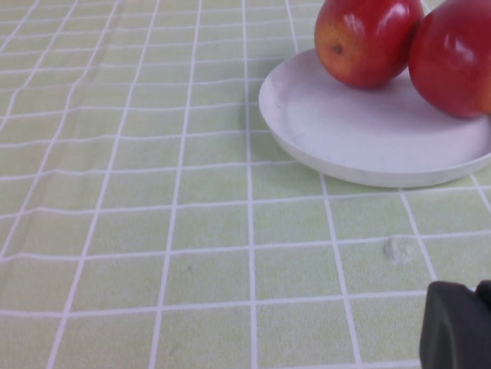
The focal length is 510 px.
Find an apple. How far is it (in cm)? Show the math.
Position in the image: (362, 36)
Endpoints: (315, 44), (409, 44)
Span in pixels = 409 - 315 = 94 px
Real span: about 7.1 cm
Distance from the camera = focal length * real span / span in pixels = 510 * 7.1 / 94 = 38.5 cm
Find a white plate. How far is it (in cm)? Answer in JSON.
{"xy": [383, 138], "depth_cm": 36.6}
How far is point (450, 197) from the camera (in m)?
0.319
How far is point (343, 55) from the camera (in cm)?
38.2
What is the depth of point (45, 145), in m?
0.384
